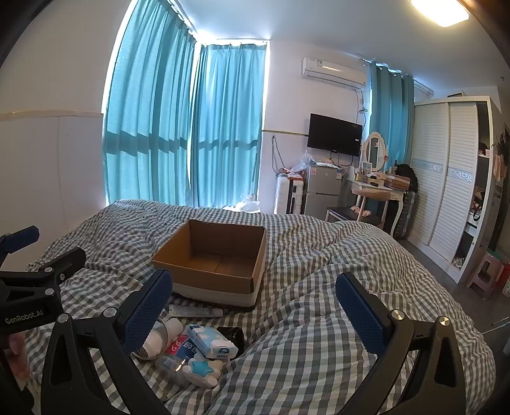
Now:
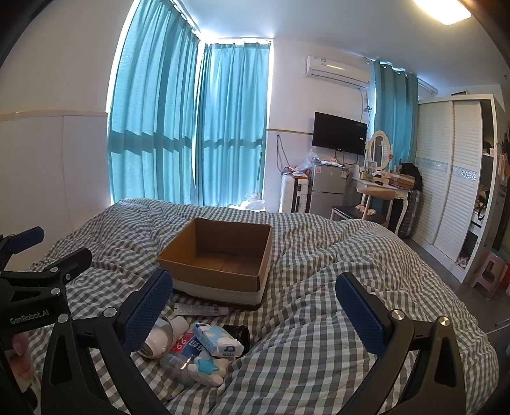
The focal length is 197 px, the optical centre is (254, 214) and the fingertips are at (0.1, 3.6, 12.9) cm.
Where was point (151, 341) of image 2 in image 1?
[146, 343]
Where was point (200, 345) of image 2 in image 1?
[194, 347]
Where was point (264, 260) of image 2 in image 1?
[258, 262]
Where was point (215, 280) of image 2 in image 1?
[209, 282]
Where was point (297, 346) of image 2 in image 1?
[291, 348]
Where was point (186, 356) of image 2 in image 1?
[181, 358]
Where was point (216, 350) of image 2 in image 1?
[210, 352]
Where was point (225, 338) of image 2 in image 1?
[219, 340]
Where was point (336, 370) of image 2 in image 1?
[330, 371]
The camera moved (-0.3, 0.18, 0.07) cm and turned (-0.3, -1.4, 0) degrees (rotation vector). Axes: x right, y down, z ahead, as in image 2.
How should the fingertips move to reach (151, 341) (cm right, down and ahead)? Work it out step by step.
Match in image 1: (146, 343)
Lens distortion: too large to triangulate
Estimated depth: about 22.1 cm
Right of the camera: about -15.7 cm
Down from the camera: about 19.2 cm
From the fingertips = (right, down, depth) - fingertips = (-15.7, 19.2, 22.1) - (0.1, 3.6, 12.9) = (-15.8, 15.6, 9.2) cm
Would the fingertips close on that exact spot? no
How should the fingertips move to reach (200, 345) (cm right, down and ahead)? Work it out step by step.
Match in image 1: (194, 347)
Lens distortion: too large to triangulate
Estimated depth: about 25.3 cm
Right of the camera: about -8.6 cm
Down from the camera: about 20.7 cm
From the fingertips = (right, down, depth) - fingertips = (-8.6, 20.7, 25.3) - (0.1, 3.6, 12.9) = (-8.7, 17.1, 12.4) cm
Would the fingertips close on that exact spot? no
